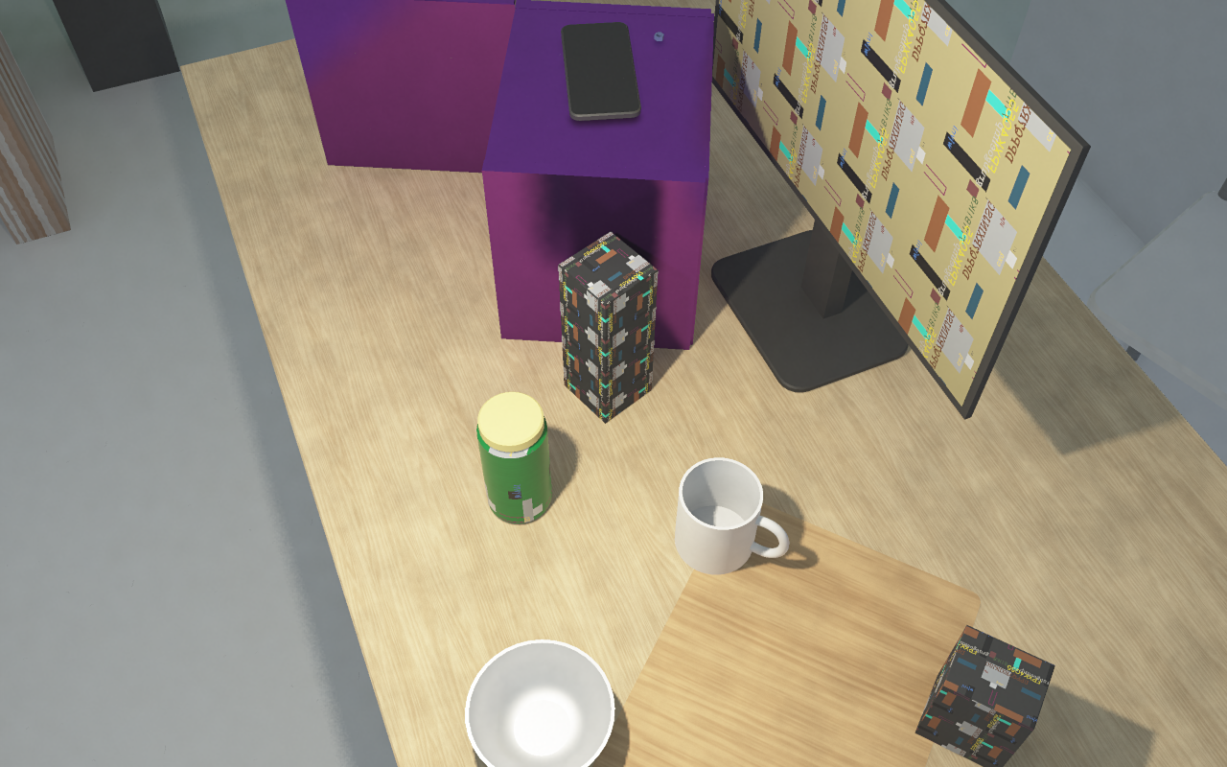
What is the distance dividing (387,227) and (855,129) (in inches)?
24.68

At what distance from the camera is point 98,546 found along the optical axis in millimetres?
2124

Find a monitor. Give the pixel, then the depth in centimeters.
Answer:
(890, 187), 111.9 centimeters

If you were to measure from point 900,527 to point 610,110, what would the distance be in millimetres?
533

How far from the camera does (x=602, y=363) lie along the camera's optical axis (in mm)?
1212

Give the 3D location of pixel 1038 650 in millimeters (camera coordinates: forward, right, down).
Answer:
(1136, 419, 263)

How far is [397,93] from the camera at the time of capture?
1435 millimetres

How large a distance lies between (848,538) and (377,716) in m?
1.048

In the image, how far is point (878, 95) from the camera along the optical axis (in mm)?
1085

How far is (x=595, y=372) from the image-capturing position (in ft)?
4.059

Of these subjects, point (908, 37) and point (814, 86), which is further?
point (814, 86)

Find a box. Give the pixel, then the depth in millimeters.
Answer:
[608, 325], 1160 millimeters

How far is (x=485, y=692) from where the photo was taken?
1.076m

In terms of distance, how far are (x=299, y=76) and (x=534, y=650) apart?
38.21 inches

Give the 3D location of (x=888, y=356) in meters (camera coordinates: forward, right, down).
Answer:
(1.343, 0.320, -0.032)

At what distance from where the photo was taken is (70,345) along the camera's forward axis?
94.75 inches

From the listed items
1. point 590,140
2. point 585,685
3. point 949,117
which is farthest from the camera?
point 590,140

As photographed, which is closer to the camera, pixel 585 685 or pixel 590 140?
pixel 585 685

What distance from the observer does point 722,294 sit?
140.7 cm
